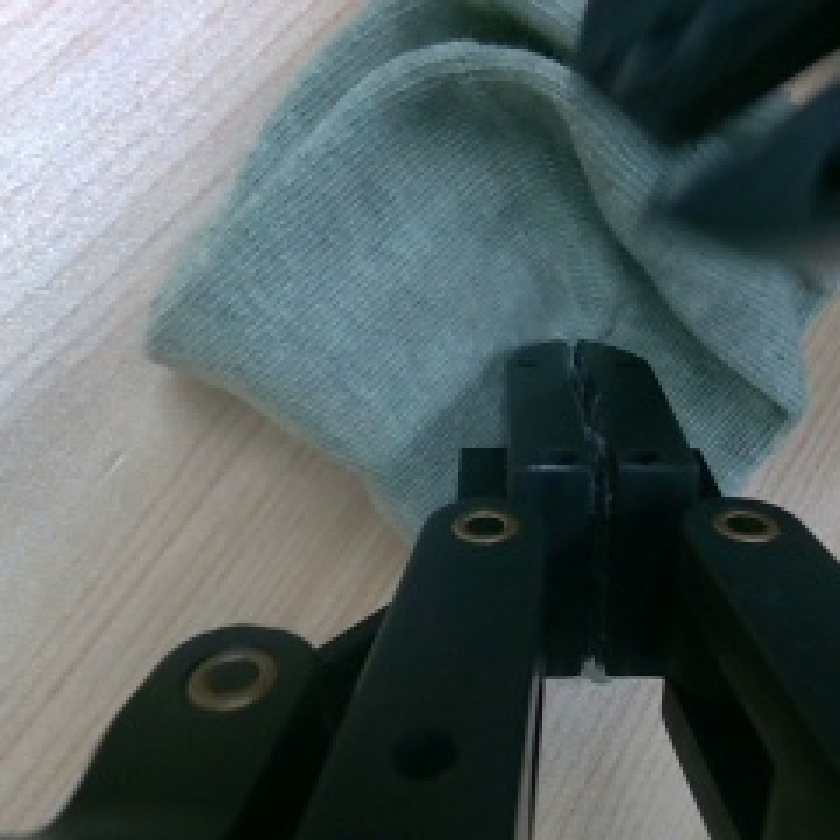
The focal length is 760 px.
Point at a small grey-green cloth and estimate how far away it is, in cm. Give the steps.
Location: (439, 236)
Edges: (275, 115), (776, 436)
Size in pixels = √((776 - 275)² + (436 - 115)²) = 595 px
Actual size ≈ 8.6 cm
Distance = focal length · actual size / size in pixels = 760 · 8.6 / 595 = 11.0 cm
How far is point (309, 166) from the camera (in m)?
0.091
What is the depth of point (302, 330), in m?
0.092
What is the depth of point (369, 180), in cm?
9.5
